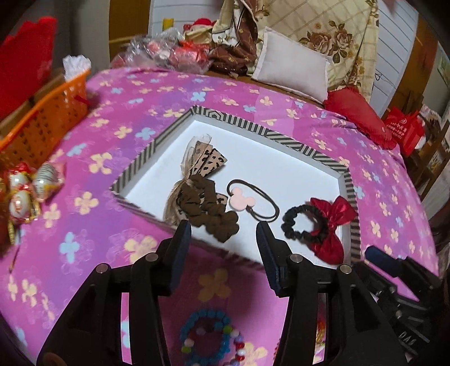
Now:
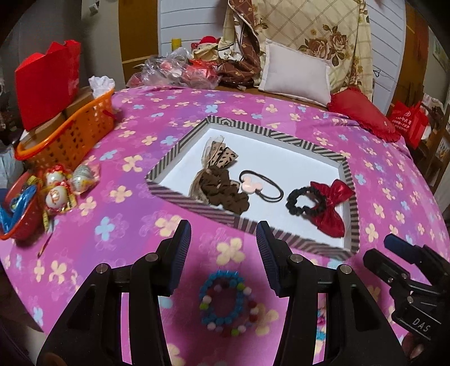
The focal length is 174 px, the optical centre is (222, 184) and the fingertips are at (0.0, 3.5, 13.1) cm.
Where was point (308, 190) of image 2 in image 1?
[308, 209]
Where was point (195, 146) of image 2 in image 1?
[175, 143]
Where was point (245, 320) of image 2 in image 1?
[231, 359]
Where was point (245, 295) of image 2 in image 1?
[231, 337]
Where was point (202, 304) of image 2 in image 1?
[183, 347]
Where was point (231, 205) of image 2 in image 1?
[217, 229]
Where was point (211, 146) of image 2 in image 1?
[194, 148]
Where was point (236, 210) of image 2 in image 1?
[222, 235]
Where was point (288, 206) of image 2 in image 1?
[285, 229]
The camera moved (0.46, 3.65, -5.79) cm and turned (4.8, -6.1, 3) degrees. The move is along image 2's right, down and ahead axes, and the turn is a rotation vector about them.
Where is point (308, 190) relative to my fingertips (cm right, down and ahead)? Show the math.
Match in image 1: (308, 209)
Lens distortion: small
Without the rotation = (308, 209) rotated by (-4.8, 6.1, -3) degrees = (336, 221)
Shift in y = 221 − 190 = 31 px
Pixels from centre = 221 − 184 = 37 px
Depth = (focal length × move down − pixels from centre × move ahead) ÷ shift = (174 × 3.65 − 37 × (-5.79)) ÷ 31 = (635.1 − (-214.23)) ÷ 31 = 849.33 ÷ 31 = 27.4 cm
Right of the camera ≈ 14.9 cm
Down from the camera ≈ 1.0 cm
From the fingertips = (right, down, depth) − fingertips = (14.9, 1.0, 27.4) − (0.0, 3.5, 13.1) = (14.9, -2.5, 14.3) cm
Would the fingertips close on that exact spot? no
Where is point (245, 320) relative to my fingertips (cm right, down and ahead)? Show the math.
Match in image 1: (231, 359)
Lens distortion: too large to triangulate
Depth ≈ 15.2 cm
Right of the camera ≈ 2.6 cm
Down from the camera ≈ 15.6 cm
From the fingertips = (right, down, depth) − fingertips = (2.6, 15.6, 15.2) − (0.0, 3.5, 13.1) = (2.6, 12.1, 2.1) cm
Would the fingertips close on that exact spot? no
